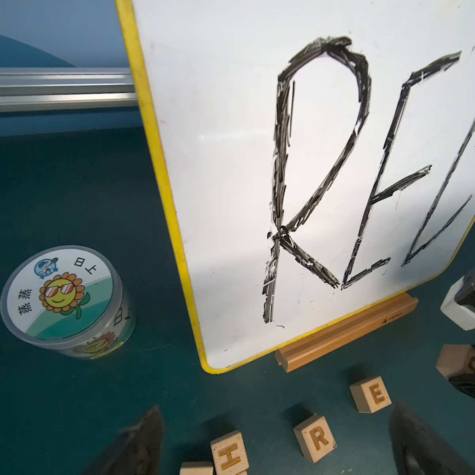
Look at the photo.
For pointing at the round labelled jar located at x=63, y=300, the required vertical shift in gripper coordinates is down.
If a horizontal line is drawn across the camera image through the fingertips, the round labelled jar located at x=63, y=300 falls above it.
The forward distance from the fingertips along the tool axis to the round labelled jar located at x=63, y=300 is 11.7 centimetres.
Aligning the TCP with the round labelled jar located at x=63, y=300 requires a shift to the left.
